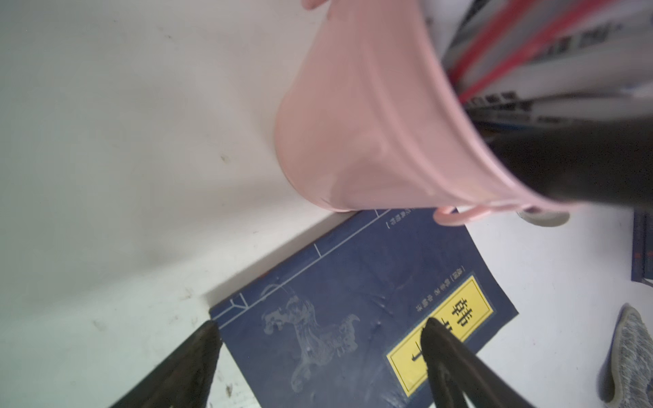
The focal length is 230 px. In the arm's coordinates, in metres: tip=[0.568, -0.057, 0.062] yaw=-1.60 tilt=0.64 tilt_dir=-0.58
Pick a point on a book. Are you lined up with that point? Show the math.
Book: pixel (353, 300)
Spot straight below the gripper: (295, 296)
Offset right in the picture ≈ 0.039 m
Offset up in the picture ≈ -0.007 m
Picture right, in the arm's axes = (cos(yaw), sin(yaw)) = (cos(-1.60), sin(-1.60)) = (-0.029, -1.000)
Picture up, in the arm's axes = (-sin(yaw), cos(yaw)) = (1.000, -0.029)
Move = offset right × picture right + offset up × picture up = 0.039 × (-0.029, -1.000) + (-0.007) × (1.000, -0.029) = (-0.008, -0.039) m
Goal = tip + move = (0.568, -0.057) + (-0.008, -0.039) = (0.560, -0.096) m
Length of the move = √((-0.008)² + (-0.039)²) = 0.040 m
Lined up (within 0.02 m)? 0.040 ≥ 0.02, so no
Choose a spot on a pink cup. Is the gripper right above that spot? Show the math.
Pink cup: pixel (371, 123)
Spot straight below the gripper: (295, 296)
Offset right in the picture ≈ 0.000 m
Offset up in the picture ≈ 0.068 m
Picture right, in the arm's axes = (cos(yaw), sin(yaw)) = (cos(-1.60), sin(-1.60)) = (-0.029, -1.000)
Picture up, in the arm's axes = (-sin(yaw), cos(yaw)) = (1.000, -0.029)
Move = offset right × picture right + offset up × picture up = 0.000 × (-0.029, -1.000) + 0.068 × (1.000, -0.029) = (0.068, -0.002) m
Goal = tip + move = (0.568, -0.057) + (0.068, -0.002) = (0.636, -0.059) m
Length of the move = √(0.068² + (-0.002)²) = 0.068 m
Lined up (within 0.02 m)? 0.068 ≥ 0.02, so no
